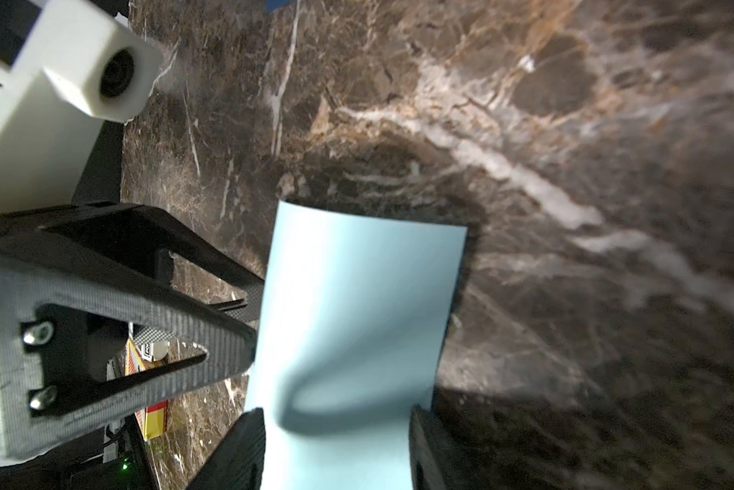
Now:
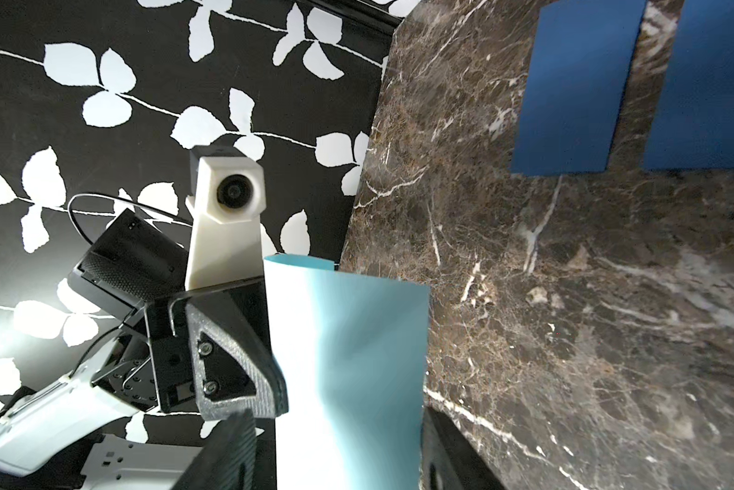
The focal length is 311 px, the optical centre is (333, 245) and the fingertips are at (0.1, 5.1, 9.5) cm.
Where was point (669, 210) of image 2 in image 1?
[407, 5]
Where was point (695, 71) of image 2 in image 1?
out of view
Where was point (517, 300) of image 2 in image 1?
[268, 200]
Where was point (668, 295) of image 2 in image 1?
[408, 140]
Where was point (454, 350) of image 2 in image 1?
[219, 285]
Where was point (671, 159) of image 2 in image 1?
out of view
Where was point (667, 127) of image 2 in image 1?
out of view
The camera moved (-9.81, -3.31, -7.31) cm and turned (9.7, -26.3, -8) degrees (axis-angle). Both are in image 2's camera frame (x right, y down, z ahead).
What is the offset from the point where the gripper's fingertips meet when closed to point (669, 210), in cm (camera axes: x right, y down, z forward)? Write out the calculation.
Same point in image 1: (407, 5)
Lens distortion: small
Without the rotation = (407, 5) rotated by (-9.7, 26.3, 8) degrees = (607, 54)
Disparity in y = 54 - 210 = -156 px
Pixels from centre = 54 - 245 = -191 px
Depth = (focal length · move down - pixels from centre · move ahead) / disparity = (311 · (-3.31) - (-191) · (-7.31)) / (-156) = (-1029.41 - 1396.21) / (-156) = -2425.62 / (-156) = 15.5 cm
Right of the camera ≈ 16.9 cm
Down from the camera ≈ -1.7 cm
From the fingertips = (right, down, depth) - fingertips = (16.9, -1.7, 15.5) - (0.1, 5.1, 9.5) = (16.8, -6.8, 6.0) cm
If I closed now, would that point be between the fingertips? no
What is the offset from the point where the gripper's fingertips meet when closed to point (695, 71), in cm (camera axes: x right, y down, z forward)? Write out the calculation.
Same point in image 1: out of view, so can't triangulate
Depth ≈ 15.5 cm
Right of the camera ≈ 18.1 cm
Down from the camera ≈ -8.1 cm
From the fingertips = (right, down, depth) - fingertips = (18.1, -8.1, 15.5) - (0.1, 5.1, 9.5) = (18.0, -13.2, 6.0) cm
If I closed now, would that point be between the fingertips? no
